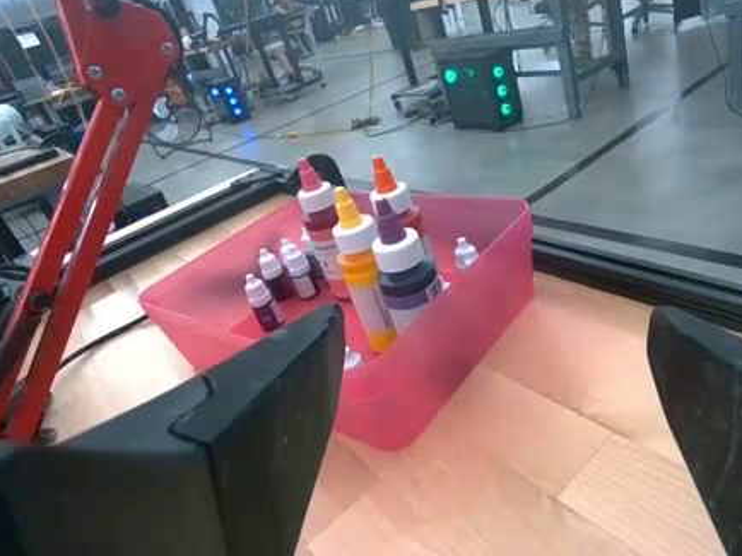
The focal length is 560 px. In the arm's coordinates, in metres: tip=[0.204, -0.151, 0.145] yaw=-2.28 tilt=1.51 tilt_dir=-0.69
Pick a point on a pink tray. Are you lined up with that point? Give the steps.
Pink tray: pixel (452, 327)
Going straight down, the gripper lands: below the picture
Offset right in the picture ≈ -0.040 m
Offset up in the picture ≈ 0.178 m
Picture right, in the arm's axes = (cos(yaw), sin(yaw)) = (cos(-2.28), sin(-2.28)) = (-0.651, -0.759)
Picture up, in the arm's axes = (-sin(yaw), cos(yaw)) = (0.759, -0.651)
Move = offset right × picture right + offset up × picture up = -0.040 × (-0.651, -0.759) + 0.178 × (0.759, -0.651) = (0.161, -0.086) m
New position = tip + move = (0.204, -0.151) + (0.161, -0.086) = (0.365, -0.237) m
Distance to move = √(0.161² + (-0.086)²) = 0.183 m
Lined up (within 0.02 m)? 0.183 ≥ 0.02, so no
